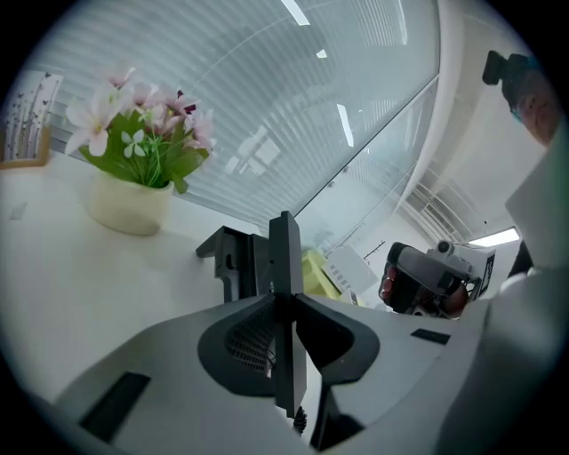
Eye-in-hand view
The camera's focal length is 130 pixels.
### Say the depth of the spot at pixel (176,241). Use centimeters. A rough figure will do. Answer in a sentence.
The camera is separated from the spot at pixel (176,241) by 19 centimeters.

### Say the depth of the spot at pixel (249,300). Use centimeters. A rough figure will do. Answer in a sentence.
The camera is separated from the spot at pixel (249,300) by 9 centimeters.

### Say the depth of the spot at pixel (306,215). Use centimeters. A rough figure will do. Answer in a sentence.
The camera is separated from the spot at pixel (306,215) by 63 centimeters.

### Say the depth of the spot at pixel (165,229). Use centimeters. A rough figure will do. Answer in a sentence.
The camera is separated from the spot at pixel (165,229) by 18 centimeters.

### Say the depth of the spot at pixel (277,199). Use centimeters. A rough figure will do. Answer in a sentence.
The camera is separated from the spot at pixel (277,199) by 47 centimeters.

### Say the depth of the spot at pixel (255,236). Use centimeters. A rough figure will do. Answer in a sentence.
The camera is separated from the spot at pixel (255,236) by 19 centimeters.

